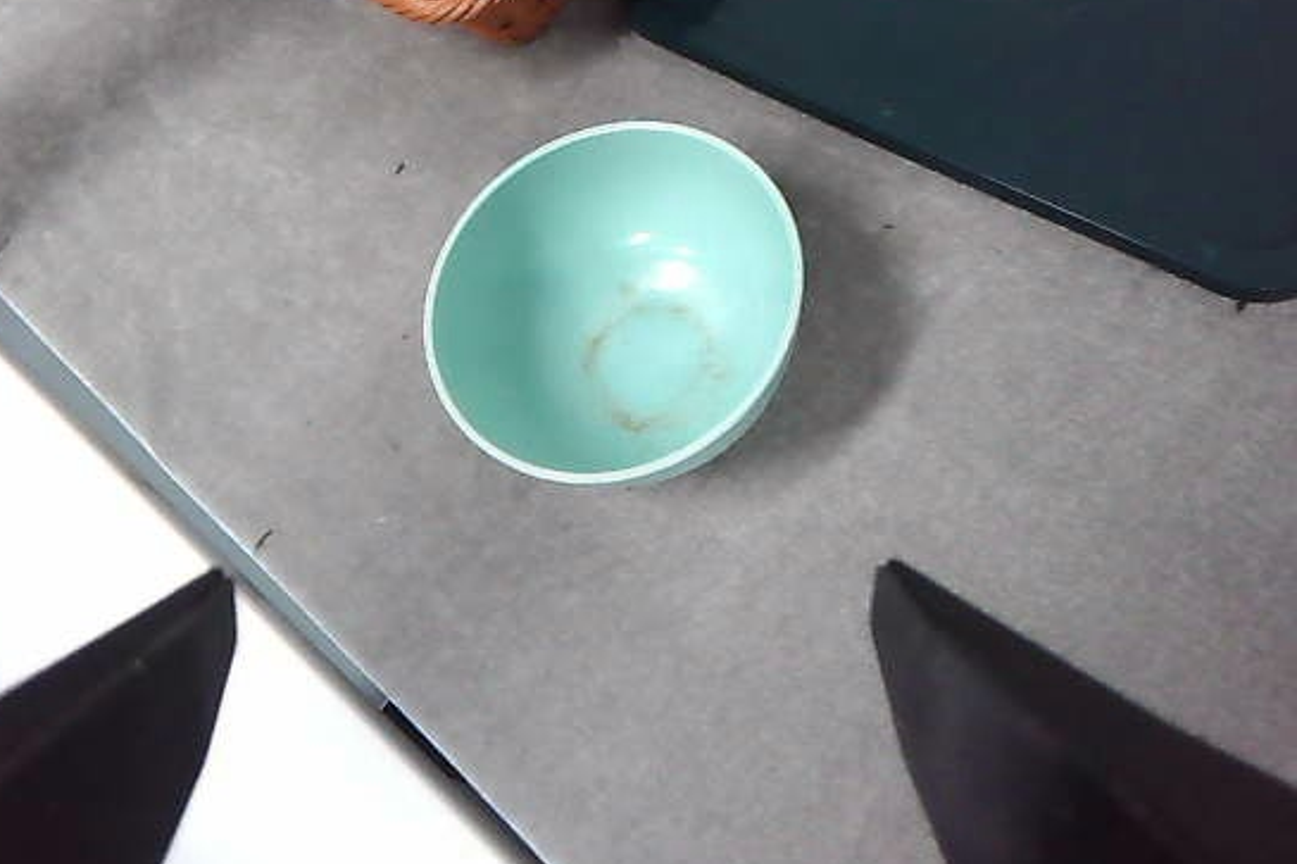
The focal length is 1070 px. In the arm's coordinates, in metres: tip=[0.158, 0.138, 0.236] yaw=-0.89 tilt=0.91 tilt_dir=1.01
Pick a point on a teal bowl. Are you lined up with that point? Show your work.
Teal bowl: at (612, 308)
Where the gripper would land, going straight down: (840, 778)
Offset right in the picture ≈ -0.060 m
Offset up in the picture ≈ 0.154 m
Picture right, in the arm's axes = (cos(yaw), sin(yaw)) = (cos(-0.89), sin(-0.89)) = (0.629, -0.777)
Picture up, in the arm's axes = (-sin(yaw), cos(yaw)) = (0.777, 0.629)
Move = offset right × picture right + offset up × picture up = -0.060 × (0.629, -0.777) + 0.154 × (0.777, 0.629) = (0.082, 0.143) m
Goal = tip + move = (0.158, 0.138) + (0.082, 0.143) = (0.240, 0.281) m
Distance to move = √(0.082² + 0.143²) = 0.165 m
Lined up (within 0.02 m)? 0.165 ≥ 0.02, so no
